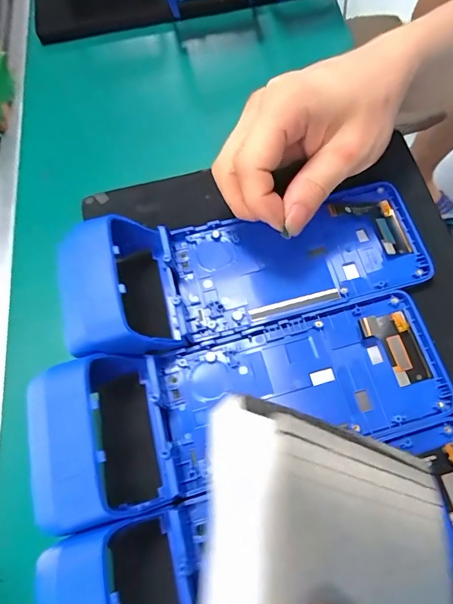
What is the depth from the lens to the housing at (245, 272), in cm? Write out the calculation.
Edge pixels: (60, 295), (427, 251)
True size parallel to the image plane ≈ 23.0 cm
Size in pixels = √((427 − 60)² + (295 − 251)²) = 370 px
Focal length ≈ 410 px
Depth = focal length × true size ÷ size in pixels = 410 × 23.0 ÷ 370 = 25.5 cm
